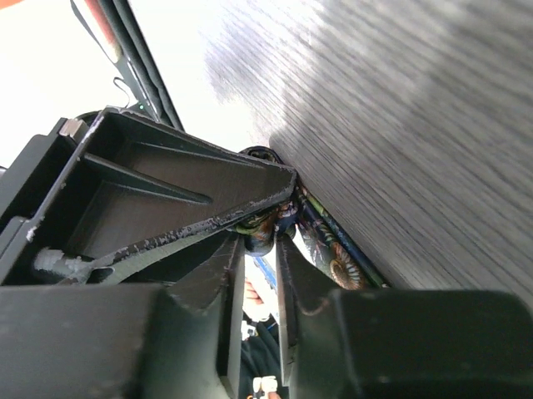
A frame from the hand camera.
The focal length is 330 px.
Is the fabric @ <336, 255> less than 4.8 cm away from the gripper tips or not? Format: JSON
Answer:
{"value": true}
